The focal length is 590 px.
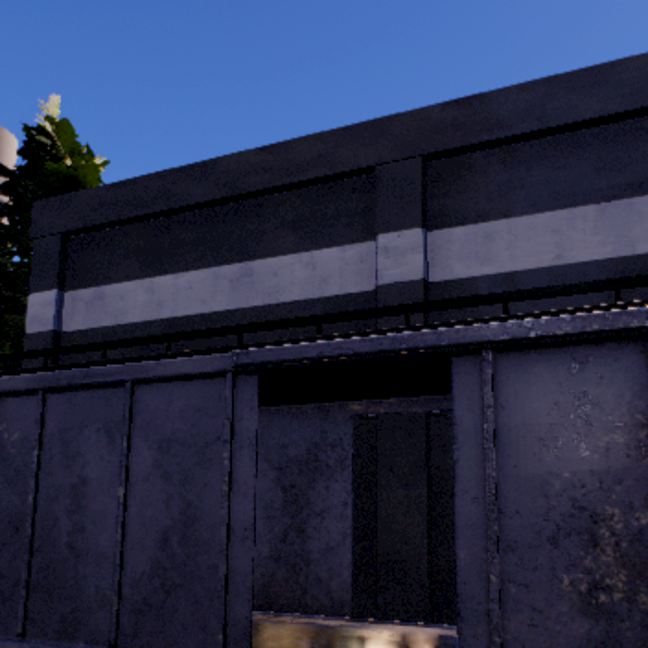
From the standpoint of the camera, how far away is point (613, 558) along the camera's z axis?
4.42 meters

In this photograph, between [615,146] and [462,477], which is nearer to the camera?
[462,477]

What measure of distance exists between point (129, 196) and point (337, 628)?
1117cm

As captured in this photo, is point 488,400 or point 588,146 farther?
point 588,146

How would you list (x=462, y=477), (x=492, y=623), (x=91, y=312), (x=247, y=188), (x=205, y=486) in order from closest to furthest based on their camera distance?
1. (x=492, y=623)
2. (x=462, y=477)
3. (x=205, y=486)
4. (x=247, y=188)
5. (x=91, y=312)

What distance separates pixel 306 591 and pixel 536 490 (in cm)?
470

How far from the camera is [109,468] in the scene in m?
6.58

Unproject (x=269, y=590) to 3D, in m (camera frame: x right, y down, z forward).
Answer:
(-0.83, 4.03, 8.39)

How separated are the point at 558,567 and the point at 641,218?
7.56 m

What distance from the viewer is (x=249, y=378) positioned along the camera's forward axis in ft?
20.4

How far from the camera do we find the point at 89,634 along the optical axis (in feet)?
19.8

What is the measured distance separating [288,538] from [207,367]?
3575 millimetres

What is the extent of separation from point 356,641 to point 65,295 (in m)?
11.7

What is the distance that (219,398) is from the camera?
6289 millimetres

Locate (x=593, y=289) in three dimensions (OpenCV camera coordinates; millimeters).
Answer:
(2490, -283, 5512)

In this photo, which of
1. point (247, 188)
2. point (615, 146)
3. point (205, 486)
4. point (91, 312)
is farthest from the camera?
point (91, 312)

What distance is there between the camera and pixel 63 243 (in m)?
15.2

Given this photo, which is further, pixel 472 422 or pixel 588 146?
pixel 588 146

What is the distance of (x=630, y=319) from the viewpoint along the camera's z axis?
480 centimetres

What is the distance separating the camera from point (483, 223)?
1126 cm

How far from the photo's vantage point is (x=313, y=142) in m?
13.0

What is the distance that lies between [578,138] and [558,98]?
2.61 feet

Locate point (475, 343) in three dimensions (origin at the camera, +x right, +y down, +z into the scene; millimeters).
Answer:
(1345, 196, 5233)
